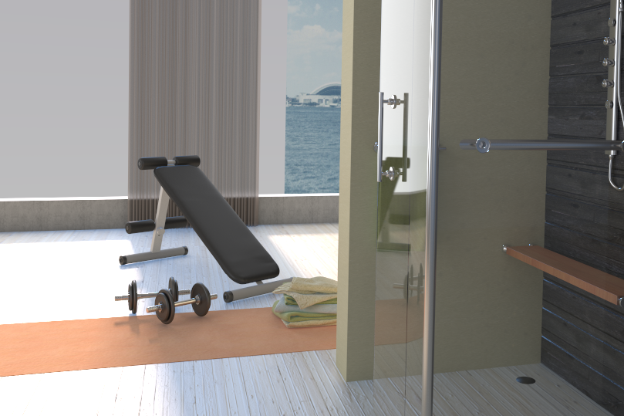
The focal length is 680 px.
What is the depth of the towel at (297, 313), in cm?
361.1
